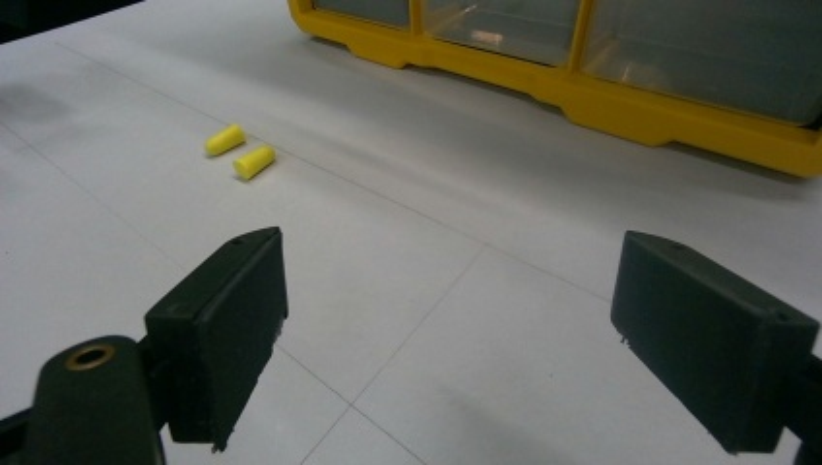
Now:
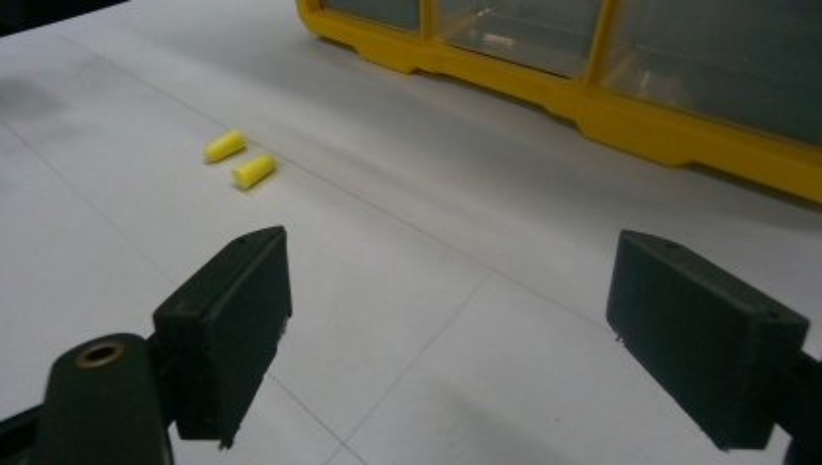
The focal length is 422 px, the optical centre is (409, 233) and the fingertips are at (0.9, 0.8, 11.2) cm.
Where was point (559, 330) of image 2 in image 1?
[553, 298]
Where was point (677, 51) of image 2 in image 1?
[655, 38]
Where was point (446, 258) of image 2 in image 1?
[441, 236]
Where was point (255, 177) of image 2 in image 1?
[256, 169]
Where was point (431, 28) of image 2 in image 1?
[420, 23]
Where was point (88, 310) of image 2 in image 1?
[98, 296]
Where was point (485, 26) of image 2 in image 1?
[472, 21]
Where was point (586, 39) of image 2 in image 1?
[568, 30]
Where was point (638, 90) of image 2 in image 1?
[620, 75]
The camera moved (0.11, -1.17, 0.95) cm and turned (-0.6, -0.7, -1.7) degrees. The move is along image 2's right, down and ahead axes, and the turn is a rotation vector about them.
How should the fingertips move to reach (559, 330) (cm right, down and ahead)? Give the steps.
In image 1: (553, 298)
Lens distortion: small
With the camera's turn undone = (553, 298) rotated by (0.6, 0.7, 1.7) degrees = (557, 298)
Shift in y = 298 - 330 = -32 px
Pixels from centre = 298 - 233 = 65 px
Depth = (focal length · move down - pixels from centre · move ahead) / shift = (422 · (-1.17) - 65 · 0.95) / (-32) = (-493.74 - 61.75) / (-32) = -555.49 / (-32) = 17.4 cm
Right of the camera = (x - centre x) · depth / focal length = (559 - 409) · 17.4 / 422 = 6.2 cm
Down from the camera = (y - centre y) · depth / focal length = (330 - 233) · 17.4 / 422 = 4.0 cm
From the fingertips = (right, down, depth) - fingertips = (6.2, 4.0, 17.4) - (0.9, 0.8, 11.2) = (5.3, 3.2, 6.2) cm
Between the fingers? no
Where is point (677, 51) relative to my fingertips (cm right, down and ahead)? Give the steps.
In image 1: (655, 38)
Lens distortion: small, but the parallax is too slight for a reliable depth
Depth ≈ 21.4 cm
Right of the camera ≈ 13.8 cm
Down from the camera ≈ -9.4 cm
From the fingertips = (right, down, depth) - fingertips = (13.8, -9.4, 21.4) - (0.9, 0.8, 11.2) = (12.9, -10.2, 10.2) cm
Between the fingers? no
